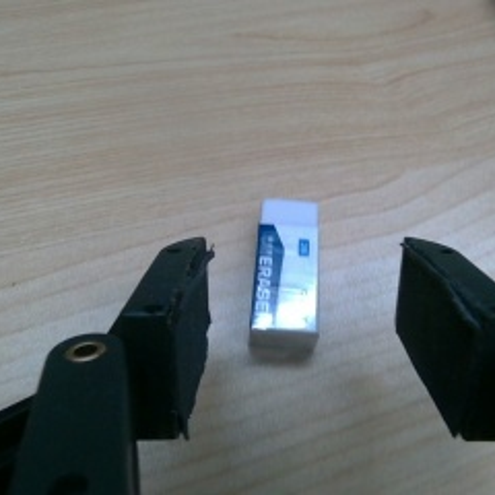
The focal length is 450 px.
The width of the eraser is 1.6 centimeters.
